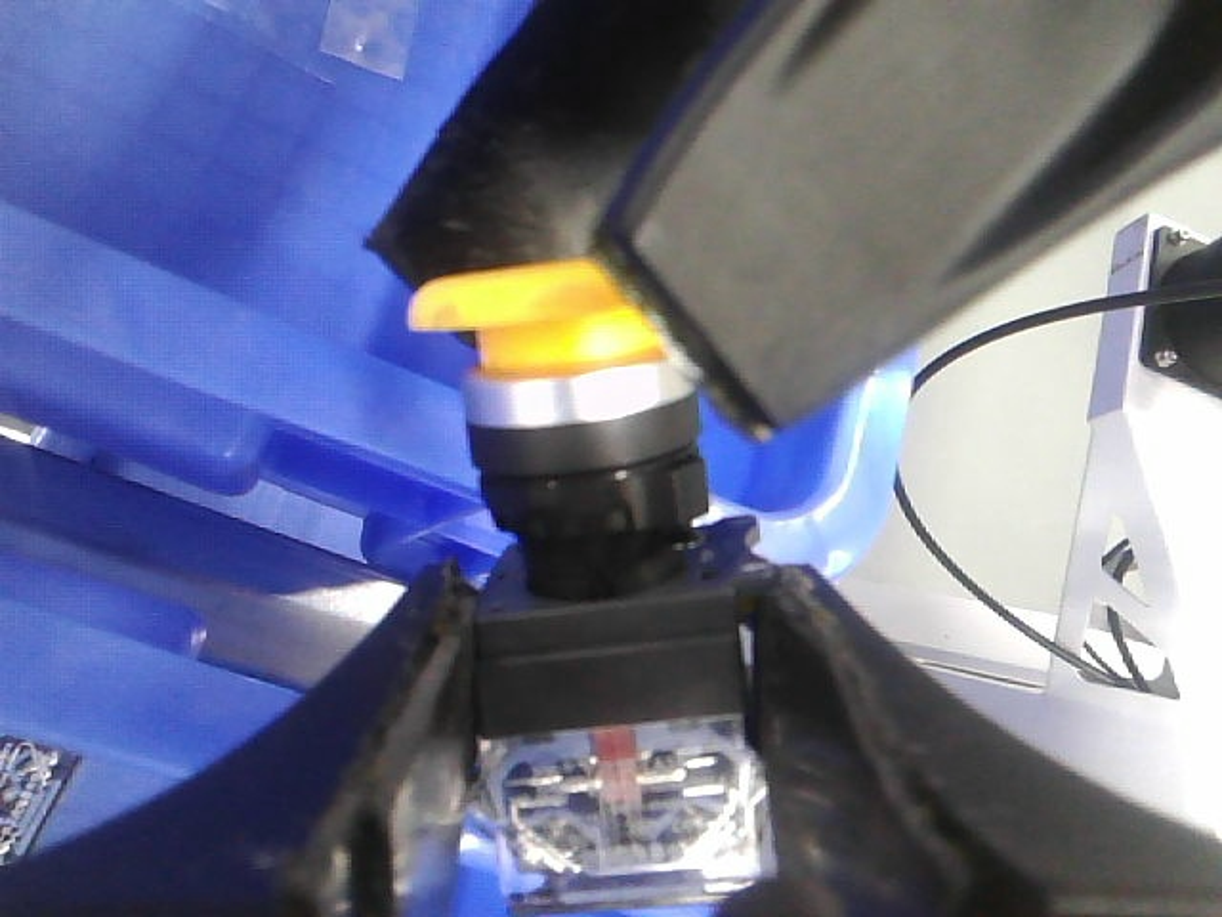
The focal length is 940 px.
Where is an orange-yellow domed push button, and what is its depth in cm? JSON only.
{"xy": [554, 316], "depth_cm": 10.4}
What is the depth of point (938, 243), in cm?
9.1
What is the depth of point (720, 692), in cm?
10.7
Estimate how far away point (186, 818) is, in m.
0.063
